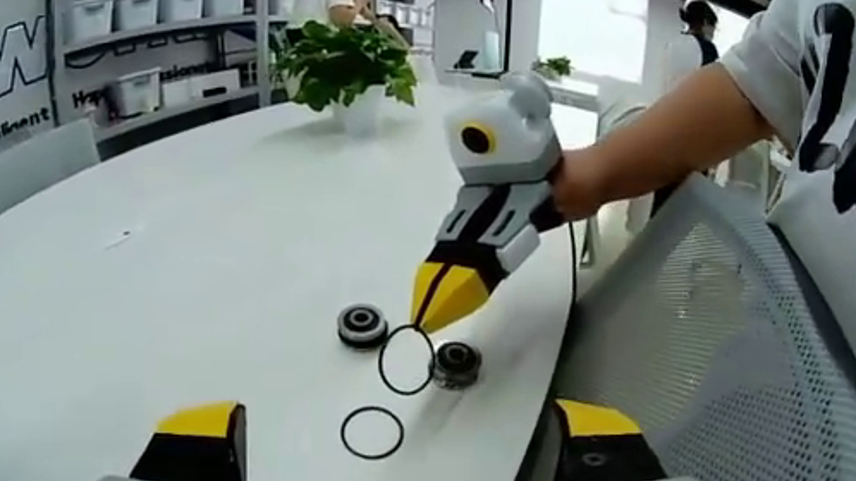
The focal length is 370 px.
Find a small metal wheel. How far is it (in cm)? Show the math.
Position in the image: (363, 328)
Endpoints: (337, 327), (387, 327)
Size in pixels = 387 - 337 = 50 px
Actual size ~ 4.2 cm
Depth = focal length * actual size / size in pixels = 370 * 4.2 / 50 = 31.1 cm
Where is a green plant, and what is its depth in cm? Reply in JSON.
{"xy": [337, 64], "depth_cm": 80.5}
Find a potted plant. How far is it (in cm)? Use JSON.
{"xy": [550, 67], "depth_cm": 355.6}
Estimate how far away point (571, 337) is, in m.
0.36
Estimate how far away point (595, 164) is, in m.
0.27
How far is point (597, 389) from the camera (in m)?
0.26
